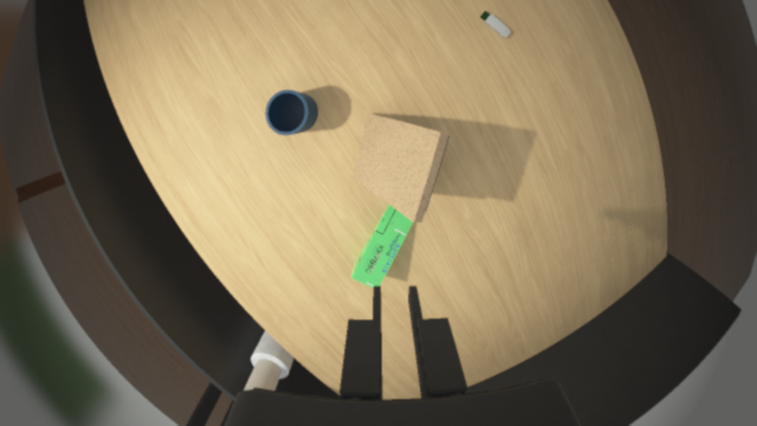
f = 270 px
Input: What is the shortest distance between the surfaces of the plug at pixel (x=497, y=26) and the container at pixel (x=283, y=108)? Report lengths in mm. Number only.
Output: 257
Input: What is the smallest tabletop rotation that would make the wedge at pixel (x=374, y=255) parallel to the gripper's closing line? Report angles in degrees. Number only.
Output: 62
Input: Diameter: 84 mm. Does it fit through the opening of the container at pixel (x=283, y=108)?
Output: no
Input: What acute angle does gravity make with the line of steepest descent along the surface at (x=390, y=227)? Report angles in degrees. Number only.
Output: 70
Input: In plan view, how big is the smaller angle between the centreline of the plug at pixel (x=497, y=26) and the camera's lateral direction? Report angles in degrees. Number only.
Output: 36
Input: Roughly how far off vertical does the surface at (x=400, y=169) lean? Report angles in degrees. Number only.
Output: 33
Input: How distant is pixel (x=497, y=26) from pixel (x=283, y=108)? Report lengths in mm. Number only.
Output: 316
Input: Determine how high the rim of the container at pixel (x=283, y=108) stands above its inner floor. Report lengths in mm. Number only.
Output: 42
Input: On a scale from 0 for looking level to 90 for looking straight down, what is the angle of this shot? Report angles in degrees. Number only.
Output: 70
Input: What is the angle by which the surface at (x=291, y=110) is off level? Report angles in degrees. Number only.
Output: 0
